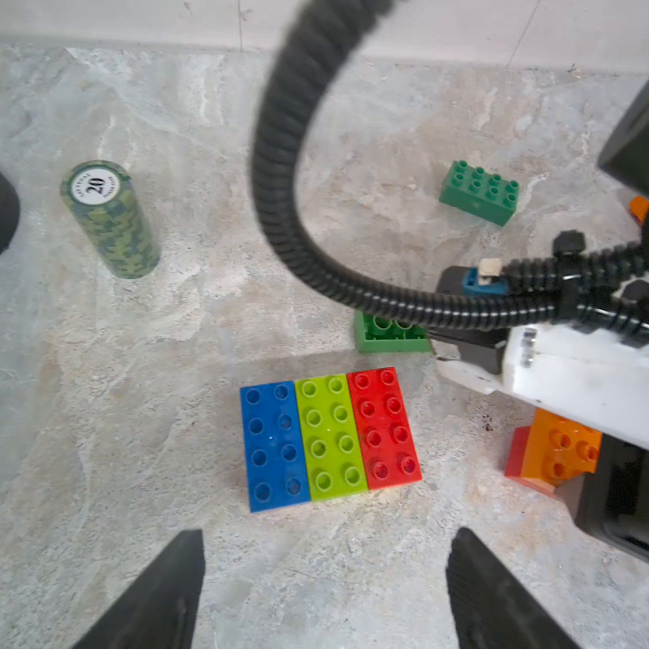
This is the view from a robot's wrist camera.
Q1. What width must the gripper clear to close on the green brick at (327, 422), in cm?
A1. 3.0 cm

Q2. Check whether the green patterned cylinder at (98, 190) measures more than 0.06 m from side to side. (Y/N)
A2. N

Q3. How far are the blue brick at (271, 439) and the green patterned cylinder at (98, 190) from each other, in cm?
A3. 16.9 cm

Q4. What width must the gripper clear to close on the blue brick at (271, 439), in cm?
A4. 3.0 cm

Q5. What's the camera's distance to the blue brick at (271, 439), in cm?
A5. 20.2 cm

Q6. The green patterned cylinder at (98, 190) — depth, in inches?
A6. 8.7 in

